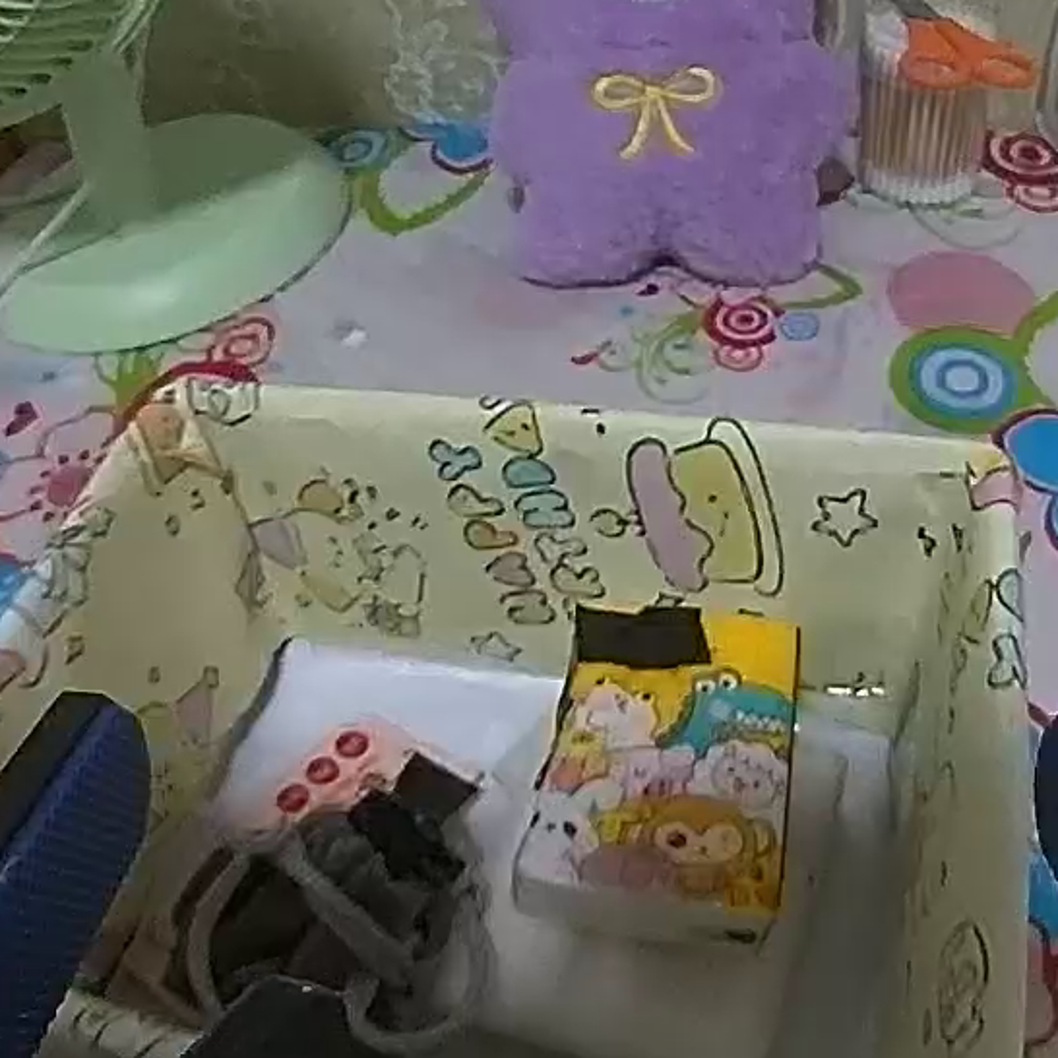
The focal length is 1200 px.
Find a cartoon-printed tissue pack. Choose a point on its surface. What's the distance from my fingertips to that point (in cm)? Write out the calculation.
Where the fingertips would meet: pixel (599, 711), depth ~ 12.9 cm
Cartoon-printed tissue pack: pixel (667, 779), depth ~ 22.8 cm
Forward = object depth - fingertip depth = 22.8 - 12.9 = 9.9 cm
Right of the fingertips ~ 1.4 cm
Down from the fingertips ~ 4.2 cm
Distance = sqrt(forward**2 + right**2 + down**2) = sqrt(9.9**2 + 1.4**2 + 4.2**2) = 10.8 cm
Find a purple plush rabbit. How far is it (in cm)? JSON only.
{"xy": [657, 41], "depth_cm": 41.4}
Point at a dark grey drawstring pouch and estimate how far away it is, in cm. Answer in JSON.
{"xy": [345, 878], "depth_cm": 21.8}
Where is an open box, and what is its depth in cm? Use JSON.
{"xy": [960, 760], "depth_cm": 19.5}
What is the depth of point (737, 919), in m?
0.210
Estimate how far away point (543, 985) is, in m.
0.220
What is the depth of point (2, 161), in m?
0.607
